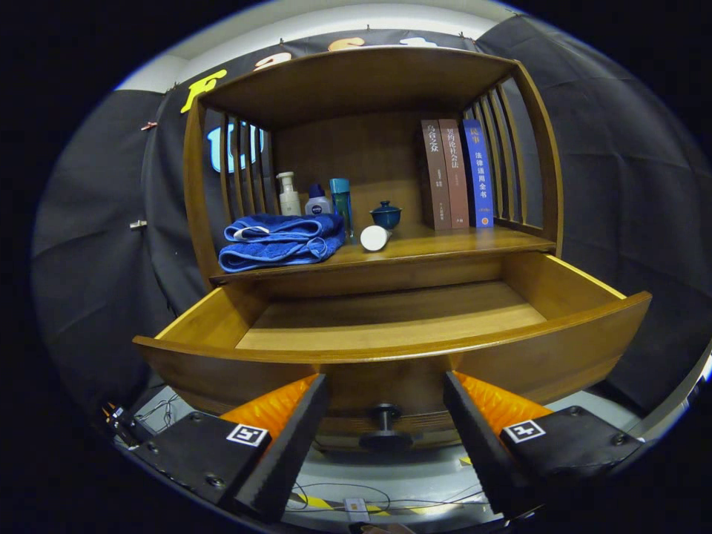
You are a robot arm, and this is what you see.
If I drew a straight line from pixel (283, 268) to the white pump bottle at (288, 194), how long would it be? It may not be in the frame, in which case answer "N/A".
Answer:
approx. 26.1 cm
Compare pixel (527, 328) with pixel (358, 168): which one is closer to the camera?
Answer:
pixel (527, 328)
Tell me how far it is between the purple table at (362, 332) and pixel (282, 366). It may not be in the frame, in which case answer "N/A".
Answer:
N/A
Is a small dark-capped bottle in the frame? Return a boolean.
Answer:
true
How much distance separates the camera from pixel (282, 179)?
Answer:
approx. 49.2 cm
